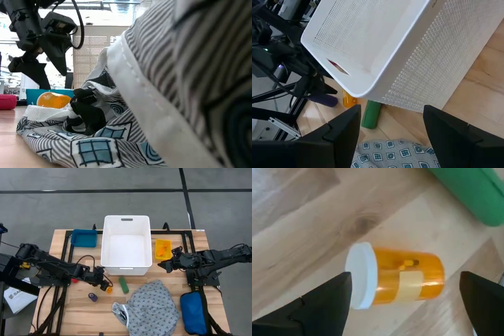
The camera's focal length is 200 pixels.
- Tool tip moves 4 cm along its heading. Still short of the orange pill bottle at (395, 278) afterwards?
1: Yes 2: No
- 2: No
